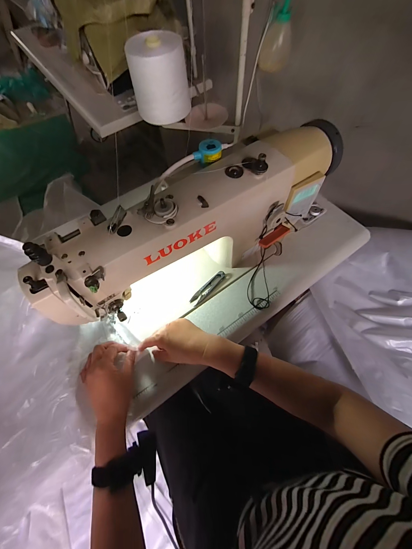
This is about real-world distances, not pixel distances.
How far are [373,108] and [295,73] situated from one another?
11.97 inches

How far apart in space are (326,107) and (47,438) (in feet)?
3.721

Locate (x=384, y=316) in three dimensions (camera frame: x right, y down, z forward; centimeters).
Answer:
(53.0, 12.4, 67.8)

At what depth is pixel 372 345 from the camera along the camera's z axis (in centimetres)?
63.1

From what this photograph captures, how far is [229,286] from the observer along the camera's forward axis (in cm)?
52.4

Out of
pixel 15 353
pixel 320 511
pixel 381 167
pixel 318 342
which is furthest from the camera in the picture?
pixel 381 167

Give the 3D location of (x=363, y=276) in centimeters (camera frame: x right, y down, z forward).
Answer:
(54.3, 0.7, 78.8)

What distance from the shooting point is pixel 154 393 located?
433 millimetres

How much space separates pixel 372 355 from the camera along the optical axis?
614 mm

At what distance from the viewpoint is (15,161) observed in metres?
1.982

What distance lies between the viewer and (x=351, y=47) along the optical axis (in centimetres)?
65.4

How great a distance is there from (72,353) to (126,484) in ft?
0.746

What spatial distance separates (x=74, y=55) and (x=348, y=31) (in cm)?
101.6

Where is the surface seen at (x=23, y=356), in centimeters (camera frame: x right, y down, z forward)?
(-36.8, 16.6, 46.1)

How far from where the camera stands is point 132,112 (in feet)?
2.914

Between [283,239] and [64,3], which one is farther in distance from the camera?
[64,3]

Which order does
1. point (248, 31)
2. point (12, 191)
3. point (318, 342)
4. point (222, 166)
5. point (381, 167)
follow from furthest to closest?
point (12, 191) → point (381, 167) → point (318, 342) → point (248, 31) → point (222, 166)

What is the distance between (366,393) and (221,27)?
1.345m

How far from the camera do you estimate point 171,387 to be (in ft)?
1.467

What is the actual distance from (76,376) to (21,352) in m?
0.159

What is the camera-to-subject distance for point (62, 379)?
403 mm

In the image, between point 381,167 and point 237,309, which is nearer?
point 237,309

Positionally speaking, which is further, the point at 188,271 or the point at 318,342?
the point at 318,342
